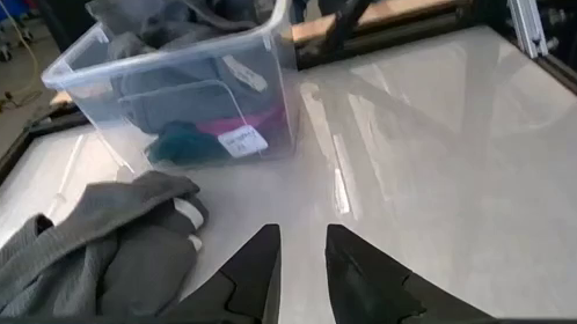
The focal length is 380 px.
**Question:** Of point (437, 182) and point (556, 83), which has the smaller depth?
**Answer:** Point (437, 182), I think.

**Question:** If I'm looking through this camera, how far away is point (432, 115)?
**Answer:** About 419 mm.

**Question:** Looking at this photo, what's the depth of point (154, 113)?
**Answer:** I'd say 369 mm.

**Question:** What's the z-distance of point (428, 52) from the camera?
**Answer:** Estimated at 520 mm.

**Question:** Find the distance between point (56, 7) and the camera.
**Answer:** Looks like 2955 mm.

